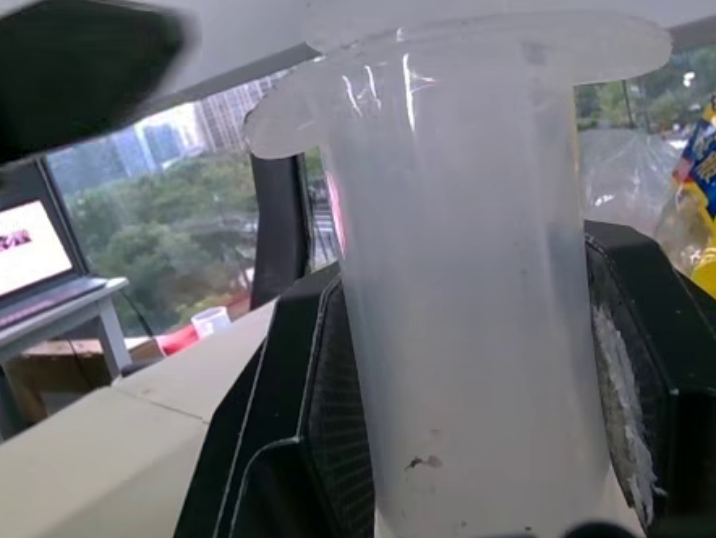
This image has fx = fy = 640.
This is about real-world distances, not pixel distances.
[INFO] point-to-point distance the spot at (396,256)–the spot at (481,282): 11 mm
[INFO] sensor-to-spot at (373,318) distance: 80 mm
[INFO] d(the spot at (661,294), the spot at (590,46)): 30 mm
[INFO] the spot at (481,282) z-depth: 74 mm
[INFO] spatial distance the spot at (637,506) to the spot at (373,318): 36 mm
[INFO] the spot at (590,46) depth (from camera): 74 mm
